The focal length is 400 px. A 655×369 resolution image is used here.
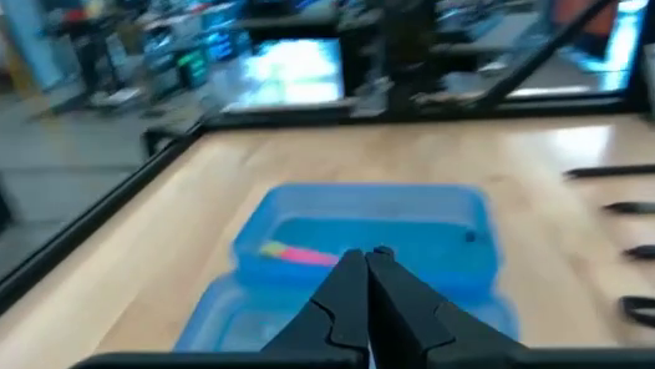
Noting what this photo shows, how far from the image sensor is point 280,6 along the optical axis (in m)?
1.10

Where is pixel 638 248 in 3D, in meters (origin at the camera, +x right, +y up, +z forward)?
(0.269, -0.056, 0.348)

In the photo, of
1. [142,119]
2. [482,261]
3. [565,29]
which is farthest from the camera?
[142,119]

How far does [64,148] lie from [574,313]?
146.03 inches

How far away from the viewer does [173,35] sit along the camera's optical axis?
3755 mm

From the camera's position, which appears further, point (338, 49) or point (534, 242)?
point (338, 49)

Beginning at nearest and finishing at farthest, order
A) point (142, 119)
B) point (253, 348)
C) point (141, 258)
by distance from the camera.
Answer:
point (253, 348) → point (141, 258) → point (142, 119)

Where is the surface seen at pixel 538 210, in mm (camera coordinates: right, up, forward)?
(221, -27, 423)

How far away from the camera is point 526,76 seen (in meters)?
0.65

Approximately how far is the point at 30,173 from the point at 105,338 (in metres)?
3.09

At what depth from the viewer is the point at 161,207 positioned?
1.653 ft

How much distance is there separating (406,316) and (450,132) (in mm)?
614

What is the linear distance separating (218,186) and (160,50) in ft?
12.23

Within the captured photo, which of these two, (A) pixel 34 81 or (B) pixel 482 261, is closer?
(B) pixel 482 261

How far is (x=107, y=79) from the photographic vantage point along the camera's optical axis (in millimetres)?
3732

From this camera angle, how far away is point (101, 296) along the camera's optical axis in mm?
362

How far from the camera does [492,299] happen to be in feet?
1.03

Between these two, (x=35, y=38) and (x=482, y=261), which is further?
(x=35, y=38)

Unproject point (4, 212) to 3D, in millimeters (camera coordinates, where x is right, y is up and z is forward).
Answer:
(-1717, -149, 2093)

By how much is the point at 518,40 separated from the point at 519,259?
0.76 metres

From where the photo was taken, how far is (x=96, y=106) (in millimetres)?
3796

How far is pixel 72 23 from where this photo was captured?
352.5cm

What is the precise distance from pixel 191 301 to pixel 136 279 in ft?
0.24
